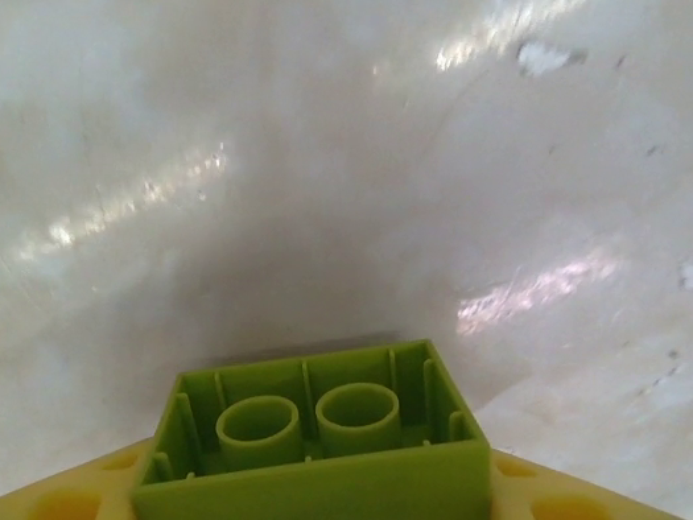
How far is pixel (34, 288) from pixel (545, 446)? (in mm) Number only.
Answer: 111
What depth would a depth sensor at the camera report for pixel (254, 357)? (in mm) Number only.
Answer: 103
Compute the depth of pixel (545, 446) in camera coordinates. (in mm) Number only.
Answer: 116
Estimate, in the real 3D scene, the distance from pixel (153, 210) to pixel (254, 357). (in mm) Number only.
Answer: 34
If you measured straight from pixel (144, 67) to pixel (644, 15) with a ruler, what would you get? (in mm) Number only.
Answer: 86
Find out if pixel (153, 210) is farther than 60 mm from the camera
Reply YES or NO.
Answer: YES
Pixel (276, 160) — depth? (in mm) Number only.
Answer: 93
What's the z-distance of pixel (144, 67) from the camera? (in mm) Number only.
Answer: 86
